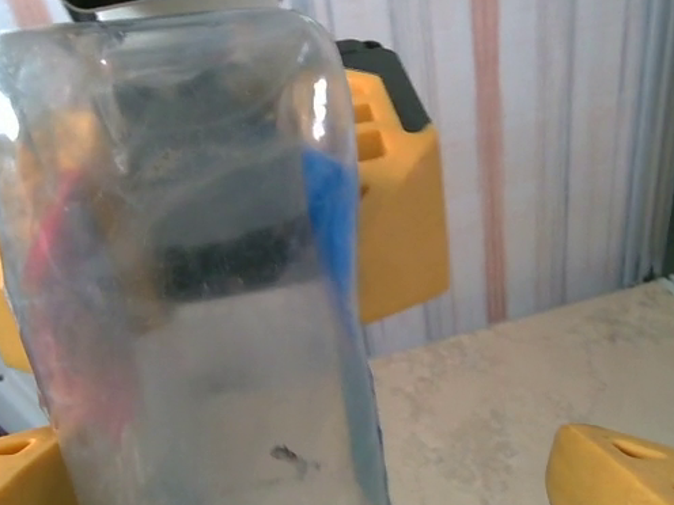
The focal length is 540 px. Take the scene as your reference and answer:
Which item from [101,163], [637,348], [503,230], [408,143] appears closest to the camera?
[101,163]

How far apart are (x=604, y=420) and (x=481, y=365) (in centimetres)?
16.5

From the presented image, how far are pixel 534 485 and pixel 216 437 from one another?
0.600 metres

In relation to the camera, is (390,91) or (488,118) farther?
(488,118)

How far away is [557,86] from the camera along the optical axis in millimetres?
738

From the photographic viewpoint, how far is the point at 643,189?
824 millimetres

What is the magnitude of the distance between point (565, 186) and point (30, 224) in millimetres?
846

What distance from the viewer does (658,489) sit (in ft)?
0.228

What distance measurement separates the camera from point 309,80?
6.5 centimetres

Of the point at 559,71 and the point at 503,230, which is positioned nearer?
the point at 559,71

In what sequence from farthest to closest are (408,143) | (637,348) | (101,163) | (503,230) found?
(503,230)
(637,348)
(408,143)
(101,163)

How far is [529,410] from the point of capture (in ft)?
2.185

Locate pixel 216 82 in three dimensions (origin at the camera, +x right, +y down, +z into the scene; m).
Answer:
(-0.014, -0.020, 0.062)

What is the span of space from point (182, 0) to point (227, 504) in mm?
121

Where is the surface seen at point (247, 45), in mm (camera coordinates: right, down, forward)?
(-11, -25, 64)

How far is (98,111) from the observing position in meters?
0.059

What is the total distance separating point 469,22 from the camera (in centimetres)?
67.7

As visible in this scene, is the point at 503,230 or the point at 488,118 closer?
the point at 488,118

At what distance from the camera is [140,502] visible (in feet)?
0.232

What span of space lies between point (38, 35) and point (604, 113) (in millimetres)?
835

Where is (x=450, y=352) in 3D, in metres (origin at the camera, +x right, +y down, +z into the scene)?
(0.164, 0.145, 0.781)

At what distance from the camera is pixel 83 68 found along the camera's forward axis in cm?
5.9
